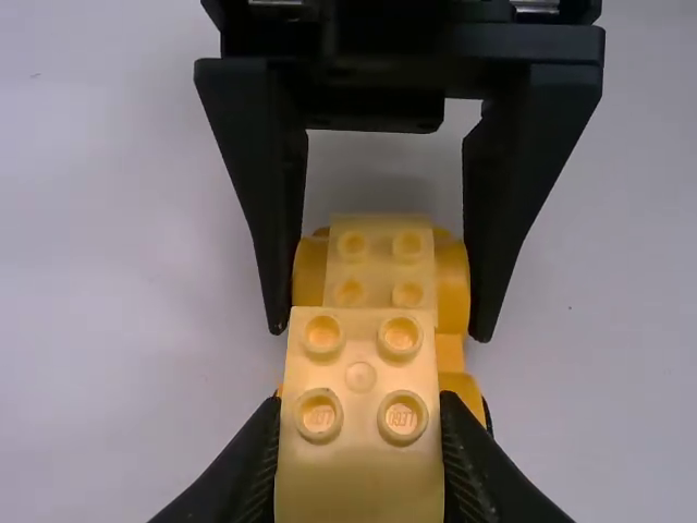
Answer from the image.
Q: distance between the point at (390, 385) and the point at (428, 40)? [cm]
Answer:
8.0
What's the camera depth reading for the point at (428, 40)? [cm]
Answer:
10.1
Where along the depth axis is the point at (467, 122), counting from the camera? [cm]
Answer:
21.8
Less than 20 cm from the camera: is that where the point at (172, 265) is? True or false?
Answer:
True
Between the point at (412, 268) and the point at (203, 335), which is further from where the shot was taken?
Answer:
point at (203, 335)
